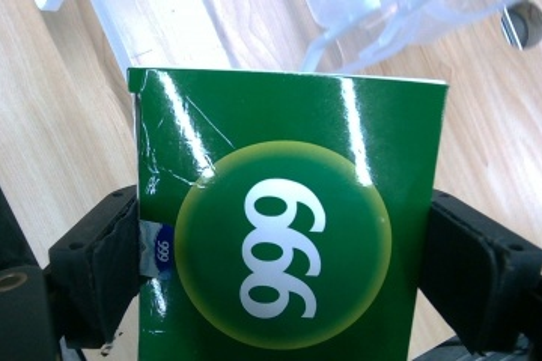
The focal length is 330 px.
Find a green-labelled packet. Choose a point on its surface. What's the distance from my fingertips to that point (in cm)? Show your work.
Where the fingertips would meet: pixel (270, 199), depth ≈ 11.2 cm
Green-labelled packet: pixel (288, 157), depth ≈ 7.9 cm
Forward = object depth - fingertip depth = 7.9 - 11.2 = -3.3 cm
Right of the fingertips ≈ 0.2 cm
Down from the fingertips ≈ -1.2 cm
Total distance = √(forward² + right² + down²) = √((-3.3)² + 0.2² + (-1.2)²) = 3.5 cm
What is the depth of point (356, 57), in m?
0.310
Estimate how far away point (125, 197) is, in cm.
8.5
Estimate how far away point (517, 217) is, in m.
0.331
